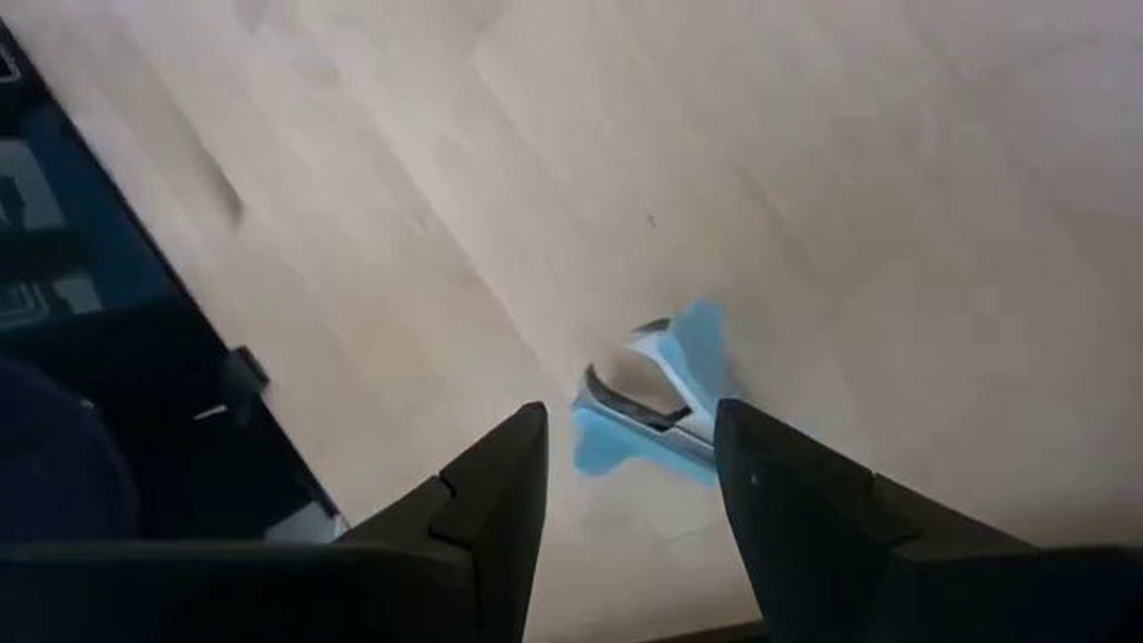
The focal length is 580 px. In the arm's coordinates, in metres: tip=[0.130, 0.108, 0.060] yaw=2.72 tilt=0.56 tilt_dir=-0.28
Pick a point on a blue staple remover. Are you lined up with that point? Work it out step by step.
Blue staple remover: pixel (702, 354)
Where the gripper would land: (737, 308)
Error right in the picture ≈ -0.004 m
Error up in the picture ≈ -0.010 m
Picture right, in the arm's axes = (cos(yaw), sin(yaw)) = (cos(2.72), sin(2.72)) = (-0.912, 0.409)
Picture up, in the arm's axes = (-sin(yaw), cos(yaw)) = (-0.409, -0.912)
Move = error right · picture right + error up · picture up = -0.004 · (-0.912, 0.409) + (-0.010) · (-0.409, -0.912) = (0.008, 0.007) m
New position = tip + move = (0.130, 0.108) + (0.008, 0.007) = (0.138, 0.115) m
Distance to move = √(0.008² + 0.007²) = 0.011 m
Lined up (within 0.02 m)? 0.011 < 0.02, so yes
